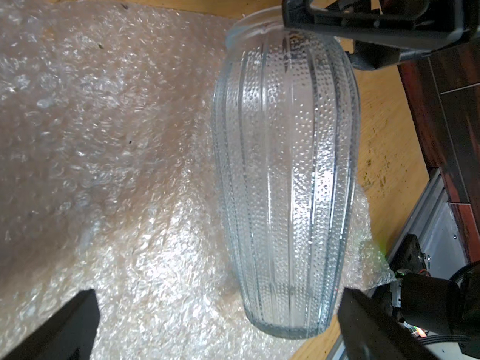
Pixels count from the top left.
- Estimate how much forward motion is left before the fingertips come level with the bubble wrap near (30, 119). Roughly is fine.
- about 8 cm
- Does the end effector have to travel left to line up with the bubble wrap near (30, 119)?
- yes
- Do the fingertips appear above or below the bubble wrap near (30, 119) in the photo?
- below
